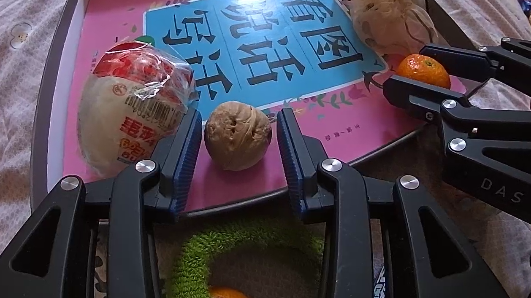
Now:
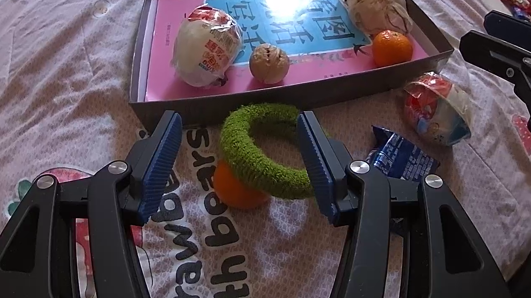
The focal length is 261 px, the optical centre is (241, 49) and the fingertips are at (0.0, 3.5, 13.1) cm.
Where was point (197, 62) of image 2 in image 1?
[114, 154]
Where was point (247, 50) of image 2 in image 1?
[203, 99]
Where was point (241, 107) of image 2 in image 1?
[193, 239]
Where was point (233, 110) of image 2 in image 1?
[181, 245]
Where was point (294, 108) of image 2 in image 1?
[283, 227]
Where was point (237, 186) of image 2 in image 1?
out of view
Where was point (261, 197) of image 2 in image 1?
out of view
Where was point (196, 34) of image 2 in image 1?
[103, 107]
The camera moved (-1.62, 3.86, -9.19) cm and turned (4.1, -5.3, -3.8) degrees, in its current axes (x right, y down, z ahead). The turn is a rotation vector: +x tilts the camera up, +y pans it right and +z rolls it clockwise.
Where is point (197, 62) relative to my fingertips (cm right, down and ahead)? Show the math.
In image 1: (114, 154)
Lens distortion: too large to triangulate
Depth by eye ≈ 18.6 cm
Right of the camera = (x - centre x) · depth / focal length = (197 - 241) · 18.6 / 261 = -3.1 cm
Down from the camera = (y - centre y) · depth / focal length = (62 - 49) · 18.6 / 261 = 0.9 cm
Offset = (right, down, depth) - fingertips = (-3.1, 0.9, 18.6) - (0.0, 3.5, 13.1) = (-3.1, -2.6, 5.5) cm
Between the fingers? no
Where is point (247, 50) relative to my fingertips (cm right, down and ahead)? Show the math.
In image 1: (203, 99)
Lens distortion: small
Corrected for the turn = (203, 99) rotated by (-4.1, 5.3, 3.8) degrees = (223, 116)
Parallax in y = 116 - 50 = 66 px
Pixels from centre = 116 - 49 = 67 px
Depth = (focal length · move down - pixels from centre · move ahead) / parallax = (261 · 3.86 - 67 · (-9.19)) / 66 = (1007.46 - (-615.73)) / 66 = 1623.19 / 66 = 24.6 cm
Right of the camera = (x - centre x) · depth / focal length = (247 - 241) · 24.6 / 261 = 0.6 cm
Down from the camera = (y - centre y) · depth / focal length = (50 - 49) · 24.6 / 261 = 0.1 cm
Offset = (right, down, depth) - fingertips = (0.6, 0.1, 24.6) - (0.0, 3.5, 13.1) = (0.6, -3.4, 11.5) cm
Between the fingers? no
